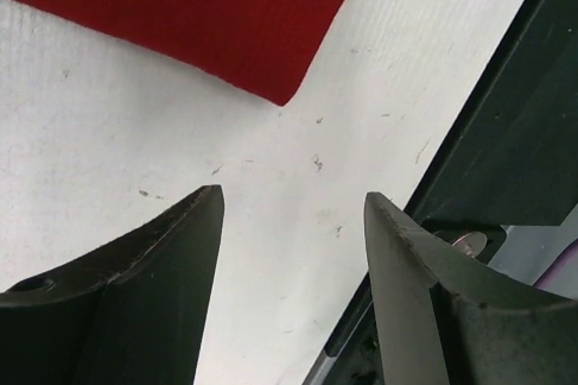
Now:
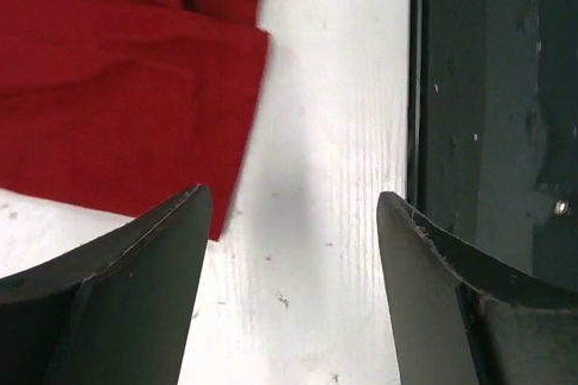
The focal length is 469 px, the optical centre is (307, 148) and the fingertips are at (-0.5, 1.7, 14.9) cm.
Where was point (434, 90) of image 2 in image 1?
out of view
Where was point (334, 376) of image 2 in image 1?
[337, 227]
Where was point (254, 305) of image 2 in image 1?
[286, 166]
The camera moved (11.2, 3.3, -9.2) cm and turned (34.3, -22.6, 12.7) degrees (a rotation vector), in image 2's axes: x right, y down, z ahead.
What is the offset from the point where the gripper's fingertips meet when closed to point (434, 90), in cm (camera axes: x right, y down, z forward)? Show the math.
Same point in image 1: out of view, so can't triangulate
Estimated depth ≈ 25.7 cm
Right of the camera = (x - centre x) * depth / focal length = (434 - 307) * 25.7 / 469 = 7.0 cm
Down from the camera = (y - centre y) * depth / focal length = (90 - 148) * 25.7 / 469 = -3.2 cm
From the fingertips = (right, down, depth) - fingertips = (7.0, -3.2, 25.7) - (-0.5, 1.7, 14.9) = (7.5, -4.9, 10.8) cm
Between the fingers? no
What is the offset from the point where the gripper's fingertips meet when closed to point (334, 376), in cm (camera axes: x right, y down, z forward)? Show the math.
Same point in image 1: (337, 227)
Lens distortion: small
Without the rotation = (337, 227) rotated by (-34.3, 22.6, -12.7) degrees = (671, 603)
Disparity in x = 671 - 334 = 337 px
Pixels from centre = 671 - 307 = 364 px
Depth = (focal length * move right - pixels from centre * move ahead) / disparity = (469 * 11.2 - 364 * (-9.2)) / 337 = (5252.8 - (-3348.8)) / 337 = 8601.6 / 337 = 25.5 cm
Right of the camera = (x - centre x) * depth / focal length = (334 - 307) * 25.5 / 469 = 1.5 cm
Down from the camera = (y - centre y) * depth / focal length = (376 - 148) * 25.5 / 469 = 12.4 cm
From the fingertips = (right, down, depth) - fingertips = (1.5, 12.4, 25.5) - (-0.5, 1.7, 14.9) = (2.0, 10.7, 10.6) cm
Between the fingers? no
